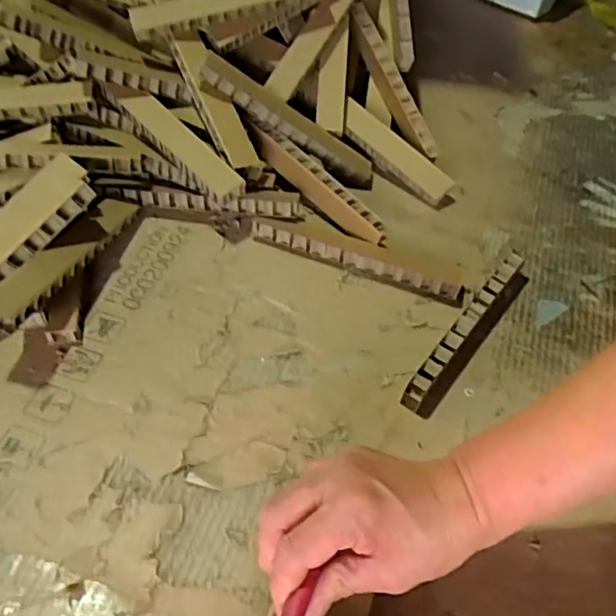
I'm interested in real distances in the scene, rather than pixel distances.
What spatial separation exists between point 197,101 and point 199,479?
0.36 metres

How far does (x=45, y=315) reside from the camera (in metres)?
0.49

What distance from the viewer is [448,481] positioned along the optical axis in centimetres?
36.3

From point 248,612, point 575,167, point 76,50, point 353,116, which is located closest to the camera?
point 248,612

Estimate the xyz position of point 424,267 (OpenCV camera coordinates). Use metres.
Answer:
(0.110, -0.038, 0.595)

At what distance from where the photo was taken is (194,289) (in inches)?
22.29

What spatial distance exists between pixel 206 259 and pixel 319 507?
11.65 inches

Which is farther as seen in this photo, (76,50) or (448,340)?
(76,50)

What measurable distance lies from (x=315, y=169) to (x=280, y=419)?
0.26 meters

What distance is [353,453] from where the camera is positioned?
1.293 feet

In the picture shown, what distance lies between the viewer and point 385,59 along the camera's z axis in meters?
0.69

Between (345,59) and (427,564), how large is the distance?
1.789 ft

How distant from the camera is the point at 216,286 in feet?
1.87

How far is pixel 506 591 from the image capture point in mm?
422

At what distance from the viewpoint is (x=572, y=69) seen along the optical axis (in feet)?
2.86

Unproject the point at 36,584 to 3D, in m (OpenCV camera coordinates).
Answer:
(-0.170, 0.172, 0.392)

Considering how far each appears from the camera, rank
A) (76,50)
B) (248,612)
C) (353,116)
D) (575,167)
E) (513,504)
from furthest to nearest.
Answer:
(575,167), (353,116), (76,50), (248,612), (513,504)

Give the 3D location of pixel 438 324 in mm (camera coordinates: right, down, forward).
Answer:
(116, 14, 558)

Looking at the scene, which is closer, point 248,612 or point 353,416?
point 248,612

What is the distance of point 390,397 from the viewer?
0.51m

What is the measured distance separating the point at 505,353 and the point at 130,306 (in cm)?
32.9

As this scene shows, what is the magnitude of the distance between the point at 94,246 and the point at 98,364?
10.5 cm

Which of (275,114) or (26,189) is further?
(275,114)
